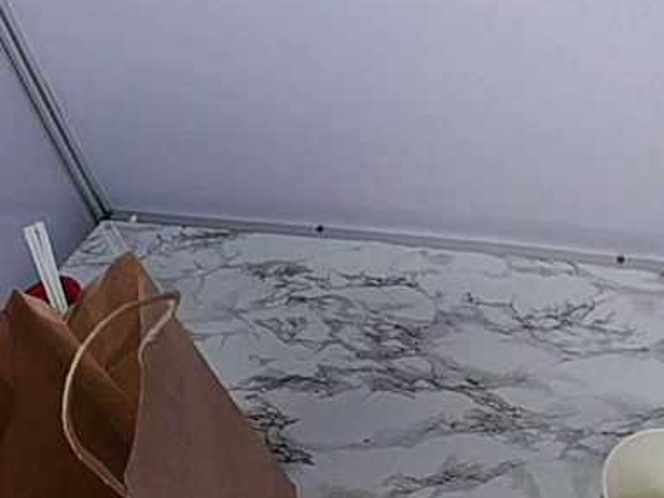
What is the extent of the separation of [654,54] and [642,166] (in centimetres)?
13.2

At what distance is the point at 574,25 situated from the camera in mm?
531

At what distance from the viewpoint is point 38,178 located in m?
0.916

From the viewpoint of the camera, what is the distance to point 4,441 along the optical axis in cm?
30.2

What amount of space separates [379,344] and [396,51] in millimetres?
322

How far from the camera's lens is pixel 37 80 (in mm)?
868

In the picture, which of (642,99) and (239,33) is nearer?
(642,99)

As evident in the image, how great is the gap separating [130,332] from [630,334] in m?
0.502

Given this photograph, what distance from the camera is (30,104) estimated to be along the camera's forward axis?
88.2 cm

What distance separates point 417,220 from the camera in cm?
77.7

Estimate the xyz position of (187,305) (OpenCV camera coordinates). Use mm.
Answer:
(-190, 74, 769)

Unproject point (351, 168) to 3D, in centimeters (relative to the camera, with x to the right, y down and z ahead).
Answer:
(2.6, -10.3, 76.3)

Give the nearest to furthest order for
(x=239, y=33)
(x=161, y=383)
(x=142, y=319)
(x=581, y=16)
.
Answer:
(x=161, y=383) < (x=142, y=319) < (x=581, y=16) < (x=239, y=33)

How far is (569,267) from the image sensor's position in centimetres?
67.5

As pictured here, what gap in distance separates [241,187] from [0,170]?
39.4 cm

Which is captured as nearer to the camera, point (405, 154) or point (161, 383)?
point (161, 383)

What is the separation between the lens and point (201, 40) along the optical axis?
28.06 inches

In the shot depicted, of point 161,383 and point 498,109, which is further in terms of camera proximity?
point 498,109

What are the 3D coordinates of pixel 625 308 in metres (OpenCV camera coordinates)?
(0.327, 0.063, 0.608)

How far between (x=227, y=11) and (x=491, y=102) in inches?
12.86

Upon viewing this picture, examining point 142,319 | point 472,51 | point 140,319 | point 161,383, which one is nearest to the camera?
point 161,383

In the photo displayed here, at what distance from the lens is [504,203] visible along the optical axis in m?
0.706

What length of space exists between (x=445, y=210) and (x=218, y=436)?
1.645 feet
